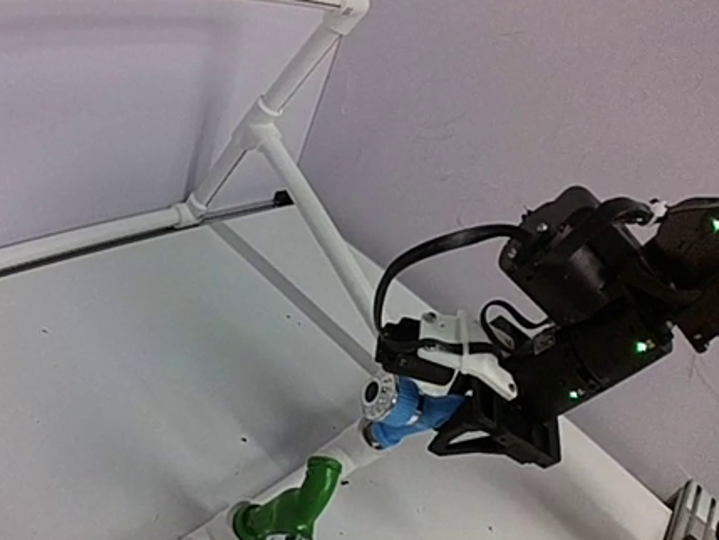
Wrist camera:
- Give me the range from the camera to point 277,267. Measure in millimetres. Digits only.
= 729
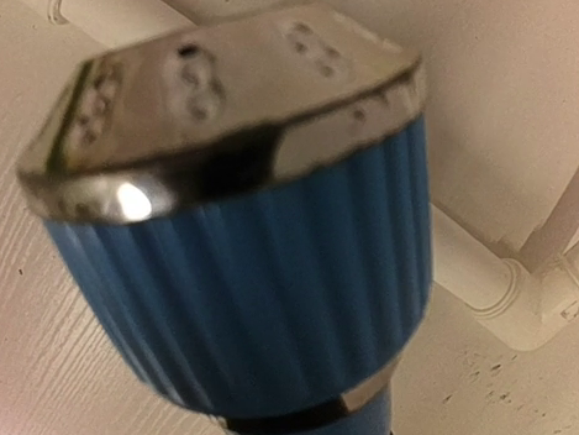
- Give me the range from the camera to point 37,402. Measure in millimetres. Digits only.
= 172
